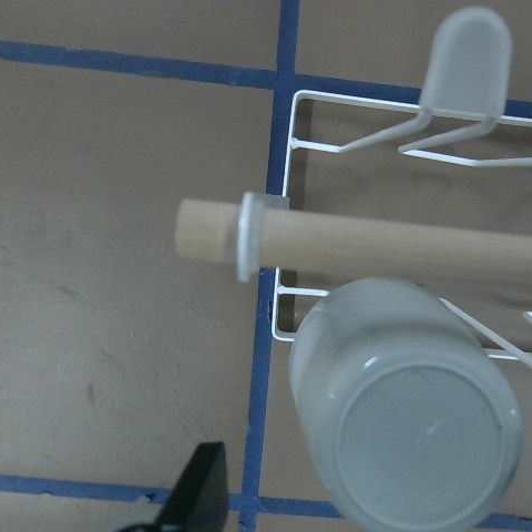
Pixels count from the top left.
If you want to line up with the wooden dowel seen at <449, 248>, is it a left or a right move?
right
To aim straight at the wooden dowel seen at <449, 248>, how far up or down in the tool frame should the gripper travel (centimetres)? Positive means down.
-6.6
